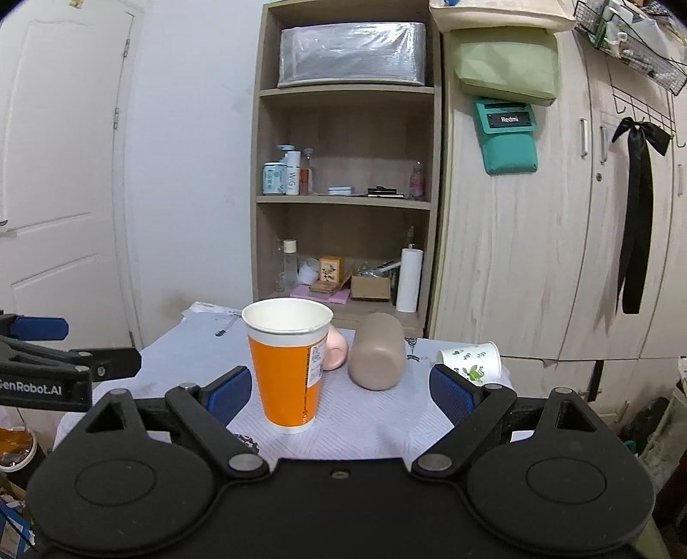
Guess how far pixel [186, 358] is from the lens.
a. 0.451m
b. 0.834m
a. 0.451m
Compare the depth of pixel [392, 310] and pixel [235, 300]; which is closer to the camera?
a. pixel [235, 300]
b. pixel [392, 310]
b. pixel [392, 310]
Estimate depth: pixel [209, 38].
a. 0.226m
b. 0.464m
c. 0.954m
c. 0.954m
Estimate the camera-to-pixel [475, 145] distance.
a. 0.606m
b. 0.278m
a. 0.606m
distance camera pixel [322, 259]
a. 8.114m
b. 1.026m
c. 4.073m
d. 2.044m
b. 1.026m
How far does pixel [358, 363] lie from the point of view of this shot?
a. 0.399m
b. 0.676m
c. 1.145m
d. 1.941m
a. 0.399m
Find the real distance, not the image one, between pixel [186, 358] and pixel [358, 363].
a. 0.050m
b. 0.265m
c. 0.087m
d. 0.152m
b. 0.265m
